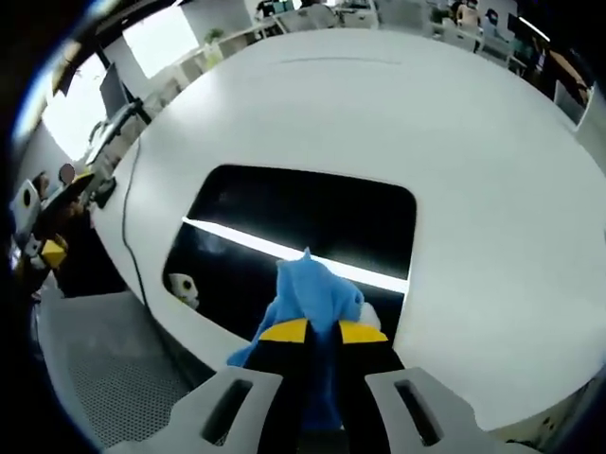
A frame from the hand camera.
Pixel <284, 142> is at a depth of 0.21 meters.
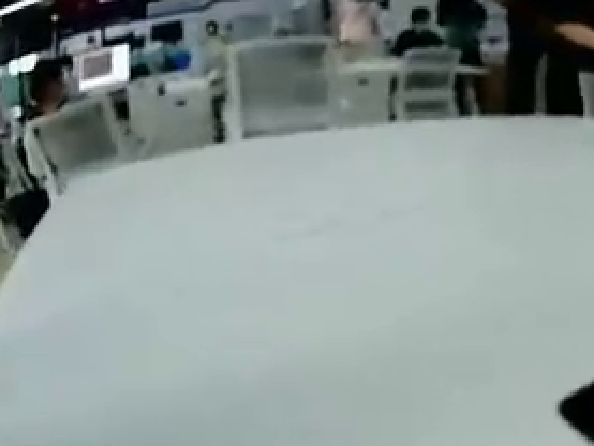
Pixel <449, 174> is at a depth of 0.78 meters.
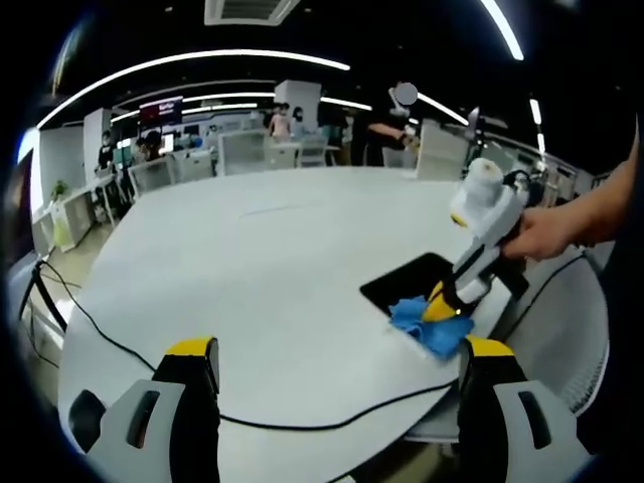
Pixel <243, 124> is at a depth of 4.26 meters.
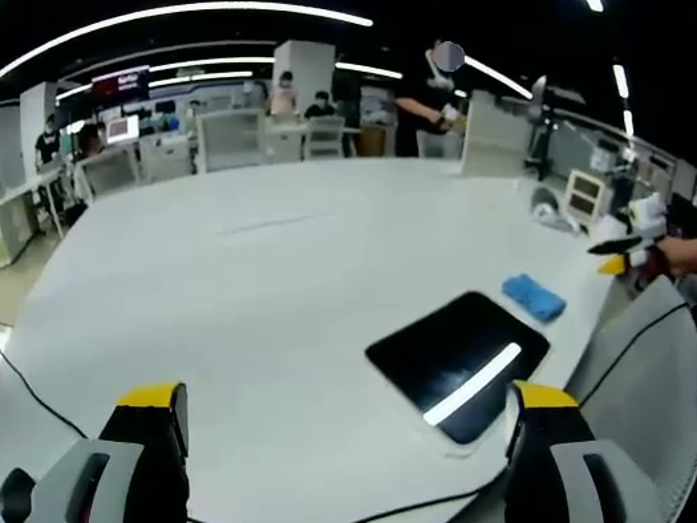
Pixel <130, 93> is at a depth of 1.68 meters.
